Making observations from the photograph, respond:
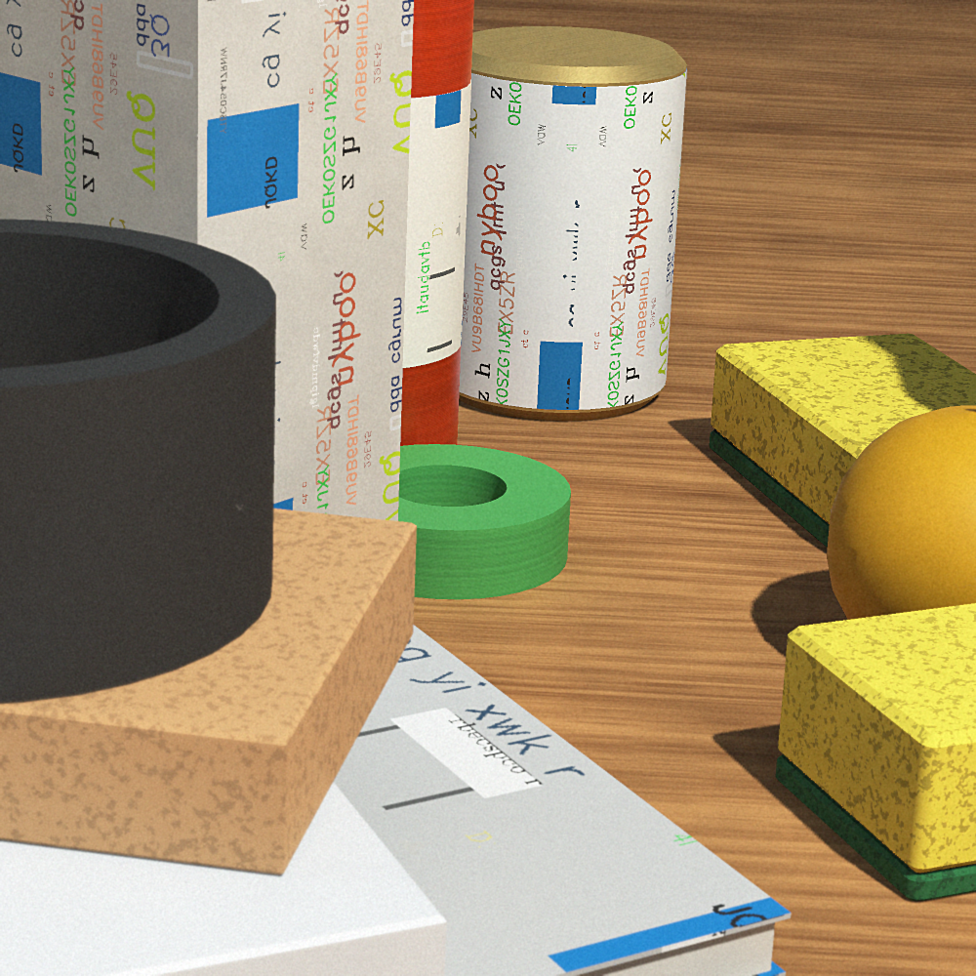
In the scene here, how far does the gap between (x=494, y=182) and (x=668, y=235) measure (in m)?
0.059

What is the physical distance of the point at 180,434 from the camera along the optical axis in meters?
0.378

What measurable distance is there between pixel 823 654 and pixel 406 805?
5.02 inches

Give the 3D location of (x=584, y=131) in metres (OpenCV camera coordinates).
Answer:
(0.028, -0.105, 0.769)

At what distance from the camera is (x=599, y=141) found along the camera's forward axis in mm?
771

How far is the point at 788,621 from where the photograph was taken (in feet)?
2.171

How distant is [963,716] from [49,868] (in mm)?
217

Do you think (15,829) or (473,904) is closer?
(15,829)

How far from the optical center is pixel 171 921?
36.3 centimetres

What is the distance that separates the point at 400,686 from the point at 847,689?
98 millimetres

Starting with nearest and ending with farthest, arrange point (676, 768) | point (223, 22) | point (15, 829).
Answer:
point (15, 829) → point (223, 22) → point (676, 768)

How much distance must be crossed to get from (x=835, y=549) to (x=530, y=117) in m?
0.207

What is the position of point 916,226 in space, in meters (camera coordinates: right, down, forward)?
(0.173, -0.106, 1.052)

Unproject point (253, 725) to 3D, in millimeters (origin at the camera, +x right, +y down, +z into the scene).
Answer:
(-34, 34, 373)

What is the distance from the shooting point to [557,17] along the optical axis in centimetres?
147.6

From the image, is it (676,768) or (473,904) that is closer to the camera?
(473,904)

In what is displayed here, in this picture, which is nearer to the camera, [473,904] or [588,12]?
[473,904]

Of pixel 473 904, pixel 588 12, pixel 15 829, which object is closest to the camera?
pixel 15 829

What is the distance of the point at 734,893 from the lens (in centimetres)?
43.5

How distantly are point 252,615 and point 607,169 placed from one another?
1.288ft

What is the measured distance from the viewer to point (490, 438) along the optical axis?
2.578ft

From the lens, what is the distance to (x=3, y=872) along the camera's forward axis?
37.5cm

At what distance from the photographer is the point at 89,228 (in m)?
0.442
